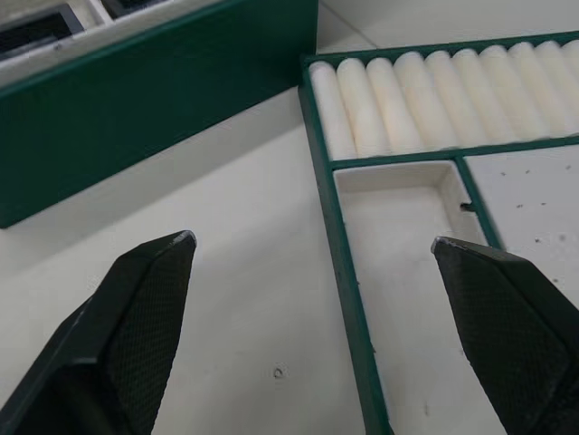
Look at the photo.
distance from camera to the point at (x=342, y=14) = 8.6 in
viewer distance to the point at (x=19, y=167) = 5.3 in
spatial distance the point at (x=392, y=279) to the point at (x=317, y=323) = 1.4 in
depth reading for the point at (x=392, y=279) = 5.5 in
